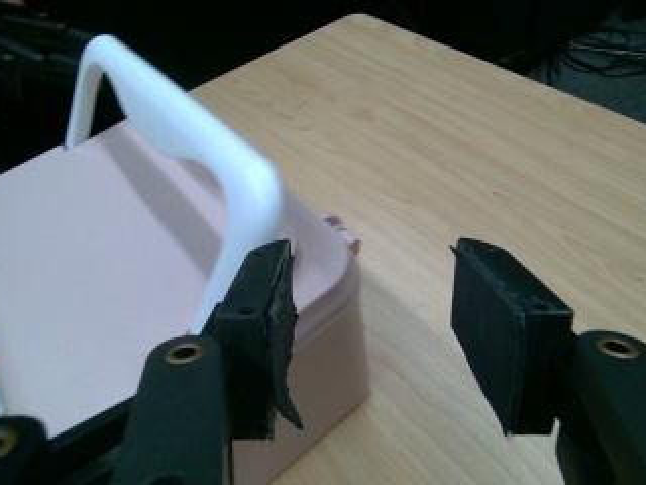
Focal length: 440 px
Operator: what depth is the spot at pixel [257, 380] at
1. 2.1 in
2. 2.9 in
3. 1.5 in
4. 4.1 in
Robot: 2. 2.9 in
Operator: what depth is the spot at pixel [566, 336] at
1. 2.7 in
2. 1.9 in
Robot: 1. 2.7 in
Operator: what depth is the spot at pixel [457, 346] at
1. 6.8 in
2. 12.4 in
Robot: 2. 12.4 in
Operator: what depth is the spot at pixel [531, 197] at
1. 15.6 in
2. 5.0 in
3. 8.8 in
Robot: 1. 15.6 in
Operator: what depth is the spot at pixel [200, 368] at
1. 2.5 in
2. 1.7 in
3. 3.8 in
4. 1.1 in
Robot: 1. 2.5 in
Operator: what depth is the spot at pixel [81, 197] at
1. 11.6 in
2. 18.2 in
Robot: 1. 11.6 in
